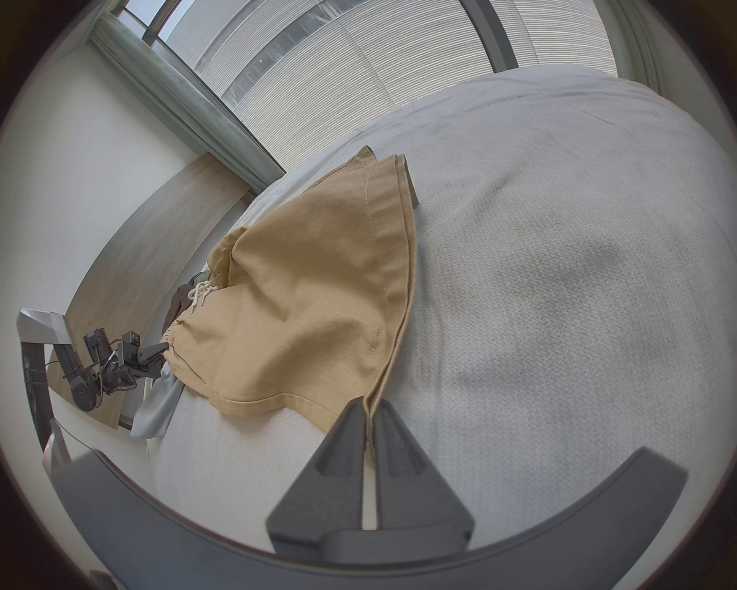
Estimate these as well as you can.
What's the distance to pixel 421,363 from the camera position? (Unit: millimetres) 90 millimetres.
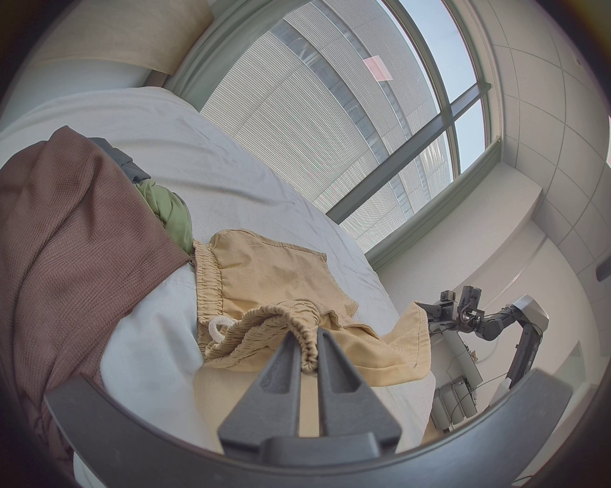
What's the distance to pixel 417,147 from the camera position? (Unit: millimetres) 1136 millimetres.
